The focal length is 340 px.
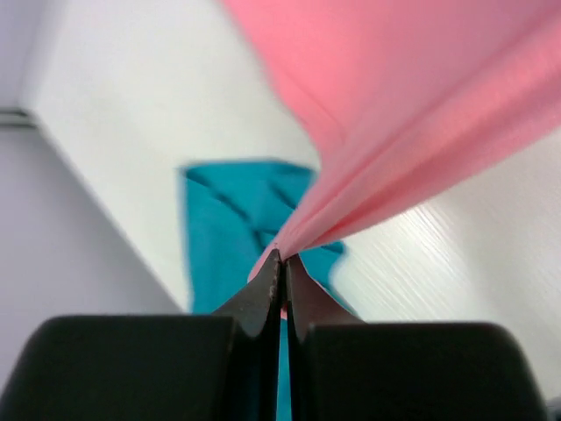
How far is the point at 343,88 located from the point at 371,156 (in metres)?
0.069

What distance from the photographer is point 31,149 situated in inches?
22.11

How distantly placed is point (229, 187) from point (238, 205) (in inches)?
0.94

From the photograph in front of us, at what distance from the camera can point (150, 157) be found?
44.0cm

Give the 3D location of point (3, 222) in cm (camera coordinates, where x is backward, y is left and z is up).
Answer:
(-46.3, 38.3, -1.4)

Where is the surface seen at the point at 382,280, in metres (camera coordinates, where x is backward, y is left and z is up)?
(-0.331, -0.094, -0.066)

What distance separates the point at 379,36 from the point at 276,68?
0.328 feet

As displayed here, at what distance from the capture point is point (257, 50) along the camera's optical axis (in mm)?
341

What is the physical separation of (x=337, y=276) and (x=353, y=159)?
12.1 centimetres

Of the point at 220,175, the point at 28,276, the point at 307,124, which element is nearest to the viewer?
the point at 307,124

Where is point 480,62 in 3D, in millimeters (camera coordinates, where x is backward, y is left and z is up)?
(-252, -145, 111)

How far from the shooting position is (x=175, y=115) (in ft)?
1.332

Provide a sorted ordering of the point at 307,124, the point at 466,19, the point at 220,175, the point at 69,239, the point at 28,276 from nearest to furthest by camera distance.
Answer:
the point at 466,19
the point at 307,124
the point at 220,175
the point at 28,276
the point at 69,239

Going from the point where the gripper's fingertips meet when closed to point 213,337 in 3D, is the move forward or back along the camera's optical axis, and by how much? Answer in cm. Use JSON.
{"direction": "back", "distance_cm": 11.6}

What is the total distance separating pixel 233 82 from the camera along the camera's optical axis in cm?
36.1

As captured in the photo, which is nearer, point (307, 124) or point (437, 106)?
point (437, 106)

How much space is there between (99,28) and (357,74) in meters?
0.350

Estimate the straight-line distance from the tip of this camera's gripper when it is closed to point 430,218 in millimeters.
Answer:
198

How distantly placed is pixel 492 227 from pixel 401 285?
0.093m

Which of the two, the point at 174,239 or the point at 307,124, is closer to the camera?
the point at 307,124

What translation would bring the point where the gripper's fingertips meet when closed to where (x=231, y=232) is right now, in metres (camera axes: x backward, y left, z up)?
(-0.244, 0.060, -0.005)

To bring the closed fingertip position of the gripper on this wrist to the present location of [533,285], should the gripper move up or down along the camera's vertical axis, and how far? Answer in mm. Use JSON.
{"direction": "down", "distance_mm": 40}

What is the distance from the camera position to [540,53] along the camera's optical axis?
0.231 metres

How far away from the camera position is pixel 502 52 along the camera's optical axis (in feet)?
0.798

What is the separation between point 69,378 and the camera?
31 mm

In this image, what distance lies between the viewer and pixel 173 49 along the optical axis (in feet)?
1.276

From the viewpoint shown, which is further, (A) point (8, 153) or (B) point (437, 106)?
(A) point (8, 153)
